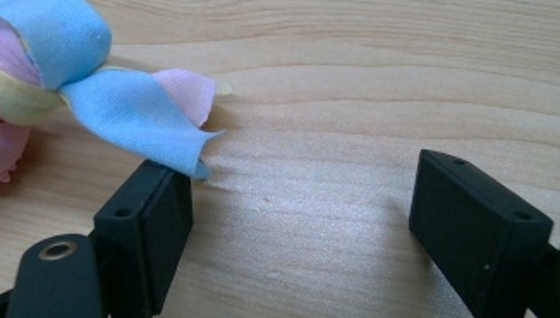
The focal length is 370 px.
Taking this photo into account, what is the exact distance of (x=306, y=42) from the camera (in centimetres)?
13.9

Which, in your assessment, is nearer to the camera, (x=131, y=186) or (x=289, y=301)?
(x=131, y=186)

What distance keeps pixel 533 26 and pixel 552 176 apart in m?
0.067

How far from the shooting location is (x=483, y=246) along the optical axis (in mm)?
66

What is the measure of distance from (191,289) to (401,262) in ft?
0.181

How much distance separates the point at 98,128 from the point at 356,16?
10.6cm

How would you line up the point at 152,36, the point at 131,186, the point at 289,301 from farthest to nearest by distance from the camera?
the point at 152,36 → the point at 289,301 → the point at 131,186

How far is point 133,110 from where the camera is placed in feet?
0.282

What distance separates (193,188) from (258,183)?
19 mm

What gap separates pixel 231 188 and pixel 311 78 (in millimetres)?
49

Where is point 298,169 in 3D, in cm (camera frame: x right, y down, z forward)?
(0.5, 0.3, 11.2)

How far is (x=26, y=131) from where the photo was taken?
98mm

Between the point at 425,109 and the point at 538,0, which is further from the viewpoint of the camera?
the point at 538,0

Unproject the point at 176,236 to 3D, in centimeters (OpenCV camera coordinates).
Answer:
(-2.2, 1.7, 8.0)

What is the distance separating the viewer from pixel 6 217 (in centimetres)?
10.3

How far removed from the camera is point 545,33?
0.470 feet

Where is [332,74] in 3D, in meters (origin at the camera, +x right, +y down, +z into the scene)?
(0.018, -0.029, 0.131)

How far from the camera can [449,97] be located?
0.417 ft

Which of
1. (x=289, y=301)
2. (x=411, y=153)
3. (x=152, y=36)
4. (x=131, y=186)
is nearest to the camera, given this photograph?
(x=131, y=186)

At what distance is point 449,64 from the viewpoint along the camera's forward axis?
135mm

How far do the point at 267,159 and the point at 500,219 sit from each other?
6.6cm

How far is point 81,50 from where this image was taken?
84 millimetres
